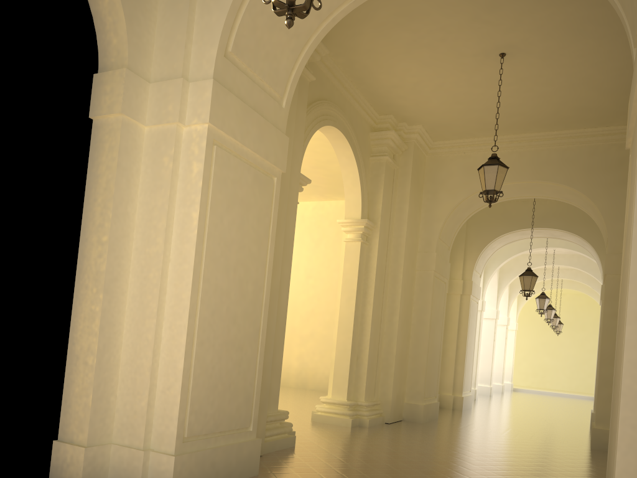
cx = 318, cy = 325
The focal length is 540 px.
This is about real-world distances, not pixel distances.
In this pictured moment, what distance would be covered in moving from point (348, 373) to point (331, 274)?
8.22 metres

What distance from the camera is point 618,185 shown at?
11.2 meters

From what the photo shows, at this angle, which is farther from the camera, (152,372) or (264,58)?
(264,58)

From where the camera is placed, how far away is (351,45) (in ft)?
29.8

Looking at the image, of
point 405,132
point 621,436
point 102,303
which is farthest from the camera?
point 405,132

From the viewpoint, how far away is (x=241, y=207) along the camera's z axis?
5.79 meters

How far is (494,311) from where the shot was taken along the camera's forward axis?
2516cm

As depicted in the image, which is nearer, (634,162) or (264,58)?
(634,162)

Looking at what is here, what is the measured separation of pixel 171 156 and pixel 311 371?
14.2m

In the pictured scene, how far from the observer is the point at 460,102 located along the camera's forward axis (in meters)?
10.7

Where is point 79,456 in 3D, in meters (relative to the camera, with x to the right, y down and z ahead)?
(-2.20, 1.20, 5.02)

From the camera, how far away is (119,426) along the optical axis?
5.29 meters

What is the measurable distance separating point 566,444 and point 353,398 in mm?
4559

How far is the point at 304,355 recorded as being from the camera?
19.2m

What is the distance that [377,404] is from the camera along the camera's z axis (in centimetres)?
1181

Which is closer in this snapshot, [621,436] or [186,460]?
[621,436]

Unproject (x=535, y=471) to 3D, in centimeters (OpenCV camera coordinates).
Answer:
(324, 217, 813)

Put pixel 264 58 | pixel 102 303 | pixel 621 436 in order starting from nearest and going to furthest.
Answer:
pixel 621 436 → pixel 102 303 → pixel 264 58

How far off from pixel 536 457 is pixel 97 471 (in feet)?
24.0

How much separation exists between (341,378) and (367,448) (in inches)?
109

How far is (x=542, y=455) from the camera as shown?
966 centimetres

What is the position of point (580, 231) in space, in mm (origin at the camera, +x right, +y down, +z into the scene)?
(7499, -2690, 15581)

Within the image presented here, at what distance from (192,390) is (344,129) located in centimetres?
693
